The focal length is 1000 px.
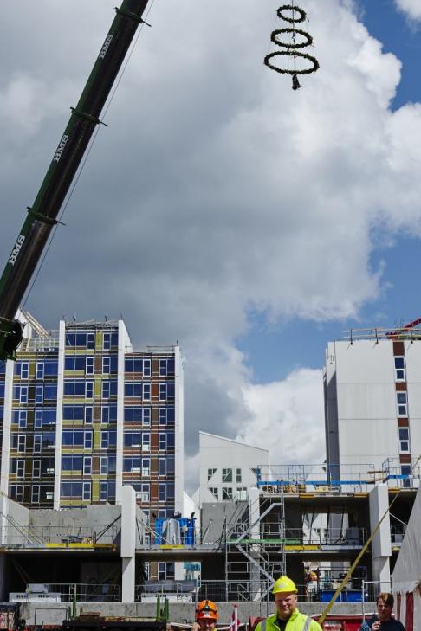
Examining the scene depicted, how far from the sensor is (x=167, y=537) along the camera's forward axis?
204 feet

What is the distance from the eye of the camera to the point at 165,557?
60727 mm

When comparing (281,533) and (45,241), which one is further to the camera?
(281,533)

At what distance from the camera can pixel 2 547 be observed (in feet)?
188

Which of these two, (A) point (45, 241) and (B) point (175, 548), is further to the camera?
(B) point (175, 548)

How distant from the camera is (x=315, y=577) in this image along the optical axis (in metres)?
59.4

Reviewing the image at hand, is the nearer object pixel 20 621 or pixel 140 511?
pixel 20 621

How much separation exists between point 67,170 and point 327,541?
1582 inches

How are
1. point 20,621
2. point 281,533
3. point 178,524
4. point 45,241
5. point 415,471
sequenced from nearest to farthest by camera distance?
1. point 45,241
2. point 20,621
3. point 415,471
4. point 281,533
5. point 178,524

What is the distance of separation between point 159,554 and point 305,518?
13.1 metres

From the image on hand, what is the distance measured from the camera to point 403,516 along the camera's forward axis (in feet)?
205

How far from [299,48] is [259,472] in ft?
164

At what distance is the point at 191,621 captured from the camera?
39078mm

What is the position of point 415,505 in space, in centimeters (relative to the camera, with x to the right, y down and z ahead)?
(255, 237, 1261)

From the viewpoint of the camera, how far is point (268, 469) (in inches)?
2941

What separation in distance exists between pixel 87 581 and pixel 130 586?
1054cm

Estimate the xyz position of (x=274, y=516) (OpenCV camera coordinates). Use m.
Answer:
(3.59, 11.37, 57.31)

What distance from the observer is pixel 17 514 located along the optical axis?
6448 cm

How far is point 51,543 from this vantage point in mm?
59924

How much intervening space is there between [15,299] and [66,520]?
43.5 m

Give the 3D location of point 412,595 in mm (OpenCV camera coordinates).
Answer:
(2540, 3512, 12803)

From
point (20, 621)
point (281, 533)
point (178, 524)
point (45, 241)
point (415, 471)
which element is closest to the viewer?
point (45, 241)

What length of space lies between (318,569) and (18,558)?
1958 cm
